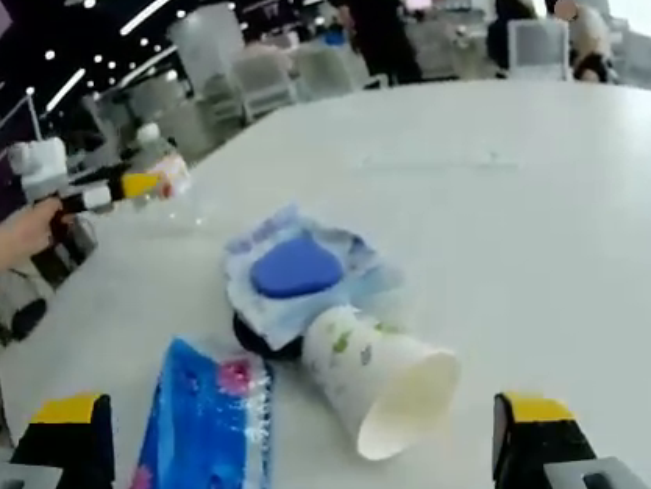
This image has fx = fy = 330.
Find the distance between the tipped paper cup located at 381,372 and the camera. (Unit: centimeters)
14.3 cm
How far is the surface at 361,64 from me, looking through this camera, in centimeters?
242.6 cm
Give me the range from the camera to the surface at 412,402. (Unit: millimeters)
153 mm
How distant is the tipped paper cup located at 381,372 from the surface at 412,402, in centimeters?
3.1 cm
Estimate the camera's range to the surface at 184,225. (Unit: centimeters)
51.1 cm
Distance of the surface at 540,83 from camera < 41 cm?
no
